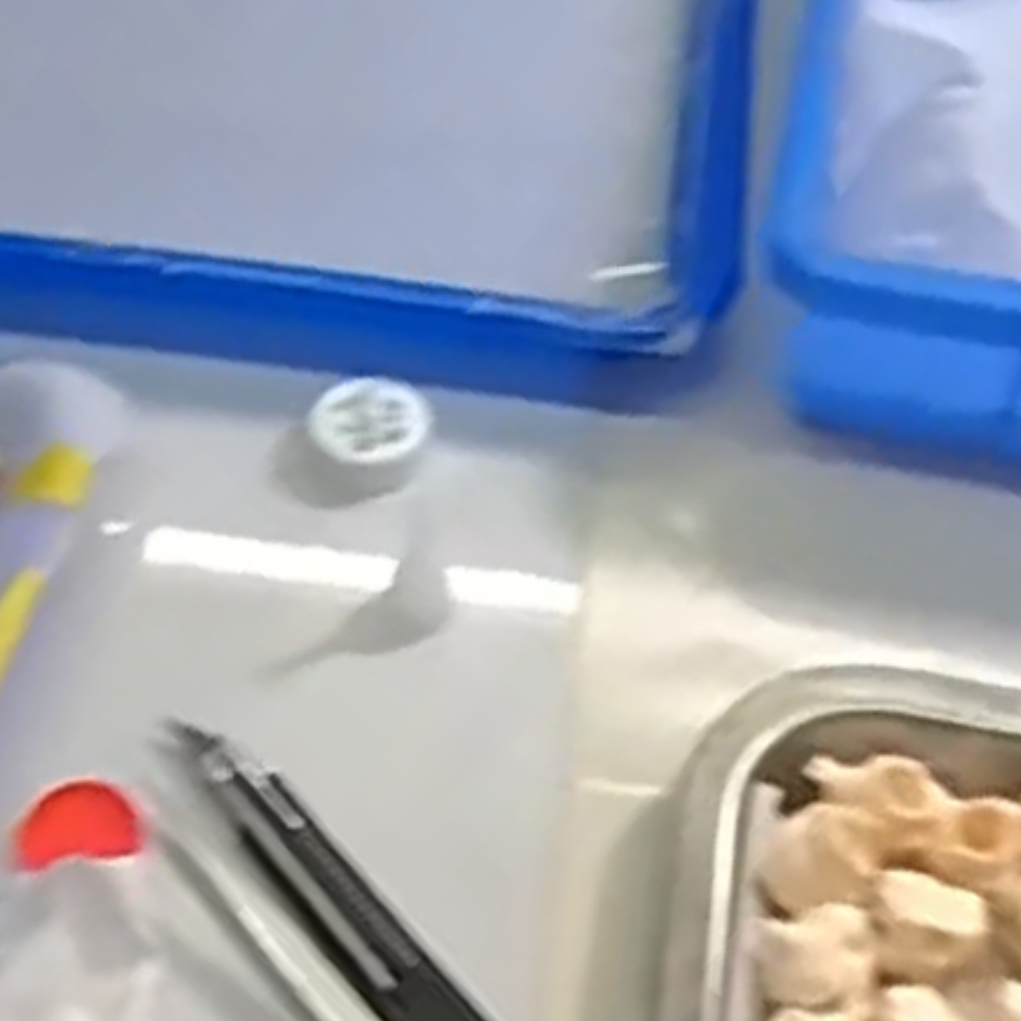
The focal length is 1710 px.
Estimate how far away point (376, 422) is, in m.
0.421
